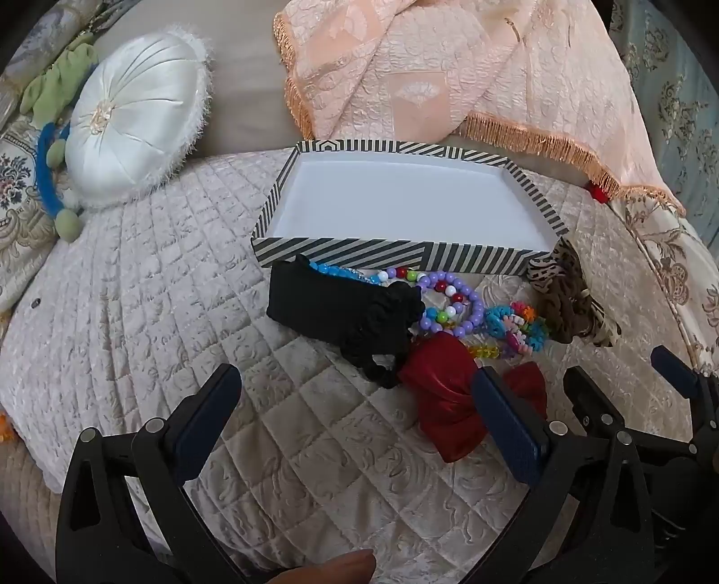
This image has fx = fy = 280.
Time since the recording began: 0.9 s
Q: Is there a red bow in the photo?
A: Yes, there is a shiny red bow in front of the other accessories.
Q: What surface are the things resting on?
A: They are resting on a pale quilted cover, on what looks like a bed or sofa.
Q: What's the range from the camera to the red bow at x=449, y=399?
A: 0.147 metres.
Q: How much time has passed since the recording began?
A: 0.9 s have passed since the recording began.
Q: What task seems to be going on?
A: Probably putting hair accessories and beads into a box
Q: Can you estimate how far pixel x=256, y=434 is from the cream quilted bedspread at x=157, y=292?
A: 0.186 metres.
